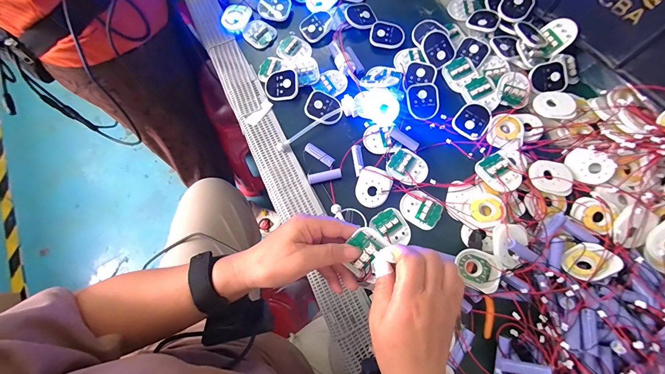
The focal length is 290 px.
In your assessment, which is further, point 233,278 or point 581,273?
point 581,273

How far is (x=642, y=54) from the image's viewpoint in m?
0.428

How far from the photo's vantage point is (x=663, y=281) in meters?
0.361

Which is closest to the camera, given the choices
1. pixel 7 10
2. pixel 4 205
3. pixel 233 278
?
pixel 233 278

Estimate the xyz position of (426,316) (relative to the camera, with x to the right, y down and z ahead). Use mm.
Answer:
(77, 106, 238)

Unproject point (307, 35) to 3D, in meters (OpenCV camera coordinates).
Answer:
(-0.043, -0.265, 0.516)

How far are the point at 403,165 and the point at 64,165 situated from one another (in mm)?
1538

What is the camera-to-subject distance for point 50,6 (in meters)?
0.412

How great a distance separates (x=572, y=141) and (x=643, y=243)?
161 mm

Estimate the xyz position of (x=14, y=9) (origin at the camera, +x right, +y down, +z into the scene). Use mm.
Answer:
(-438, -244, 412)

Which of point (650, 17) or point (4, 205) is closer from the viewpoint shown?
point (650, 17)

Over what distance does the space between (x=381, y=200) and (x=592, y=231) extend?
29.5 cm

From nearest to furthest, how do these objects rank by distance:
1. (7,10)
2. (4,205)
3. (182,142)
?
(7,10) → (182,142) → (4,205)

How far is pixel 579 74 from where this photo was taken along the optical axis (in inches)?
19.00

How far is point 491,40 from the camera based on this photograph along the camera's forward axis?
48.3 centimetres

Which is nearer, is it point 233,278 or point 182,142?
point 233,278

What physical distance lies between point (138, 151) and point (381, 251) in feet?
4.372

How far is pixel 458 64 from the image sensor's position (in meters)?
0.478

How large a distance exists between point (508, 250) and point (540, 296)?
0.064 meters

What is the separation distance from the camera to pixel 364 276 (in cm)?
29.9

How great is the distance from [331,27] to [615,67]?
1.515 feet

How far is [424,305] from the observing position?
0.783 feet

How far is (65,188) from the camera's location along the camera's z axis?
1.272m
